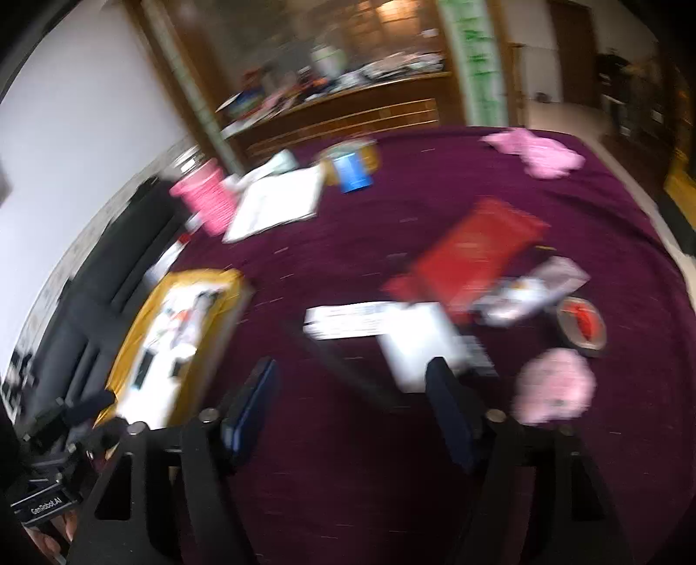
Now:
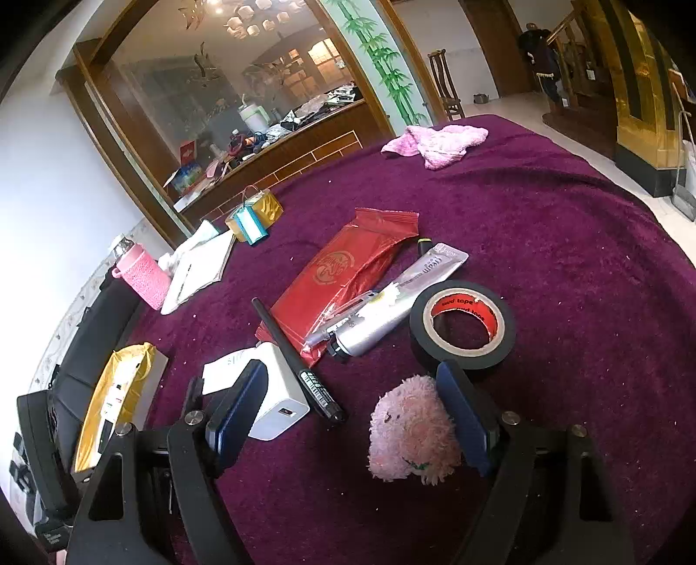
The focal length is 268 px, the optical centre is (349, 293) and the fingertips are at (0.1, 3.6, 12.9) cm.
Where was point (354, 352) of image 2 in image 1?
[507, 325]
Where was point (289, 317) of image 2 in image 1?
[435, 281]
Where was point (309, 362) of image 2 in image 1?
[461, 325]
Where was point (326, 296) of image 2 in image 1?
[475, 271]
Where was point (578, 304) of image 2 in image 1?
[634, 332]
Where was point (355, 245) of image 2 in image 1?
[491, 233]
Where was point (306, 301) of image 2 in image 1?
[451, 271]
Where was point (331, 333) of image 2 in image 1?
[486, 305]
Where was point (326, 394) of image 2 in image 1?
[487, 356]
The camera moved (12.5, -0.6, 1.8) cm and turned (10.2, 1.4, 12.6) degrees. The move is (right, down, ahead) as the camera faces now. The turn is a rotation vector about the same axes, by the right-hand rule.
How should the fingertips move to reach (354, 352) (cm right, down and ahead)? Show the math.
Same point in image 1: (507, 325)
Lens distortion: too large to triangulate
Depth ≈ 17.2 cm
Right of the camera = (x - centre x) * depth / focal length = (354 - 349) * 17.2 / 268 = 0.3 cm
Down from the camera = (y - centre y) * depth / focal length = (352 - 293) * 17.2 / 268 = 3.8 cm
From the fingertips = (right, down, depth) - fingertips = (0.3, 3.8, 17.2) - (0.1, 3.6, 12.9) = (0.2, 0.2, 4.3) cm
Would closing now pinch that exact spot? no
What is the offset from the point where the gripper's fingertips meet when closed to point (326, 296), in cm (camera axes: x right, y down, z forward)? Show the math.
Same point in image 1: (475, 271)
Lens distortion: too large to triangulate
Depth ≈ 20.9 cm
Right of the camera = (x - centre x) * depth / focal length = (326 - 349) * 20.9 / 268 = -1.8 cm
Down from the camera = (y - centre y) * depth / focal length = (296 - 293) * 20.9 / 268 = 0.2 cm
From the fingertips = (right, down, depth) - fingertips = (-1.8, 0.2, 20.9) - (0.1, 3.6, 12.9) = (-1.9, -3.4, 8.0) cm
Would closing now pinch that exact spot? no
